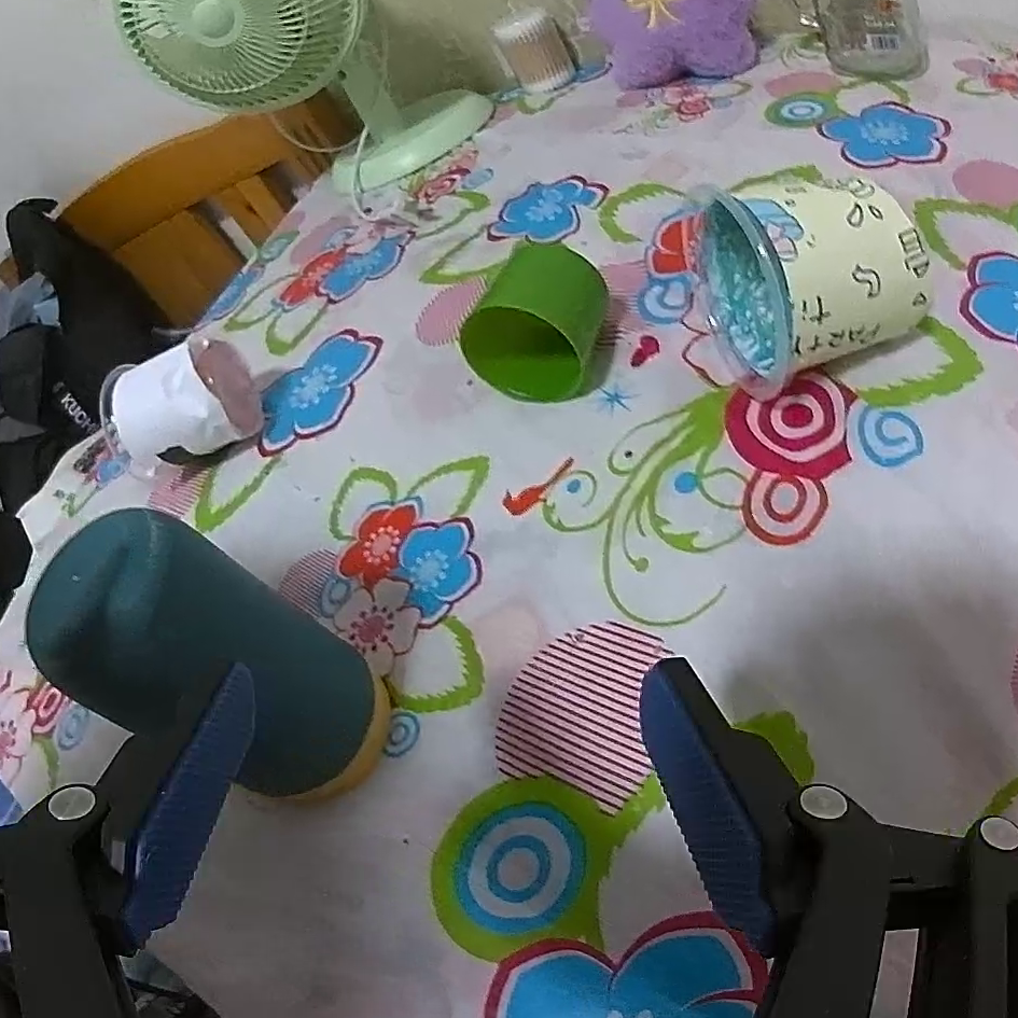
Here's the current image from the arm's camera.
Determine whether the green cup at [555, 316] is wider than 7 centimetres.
No.
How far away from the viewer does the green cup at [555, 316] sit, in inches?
Roughly 9.4 inches from the viewpoint.
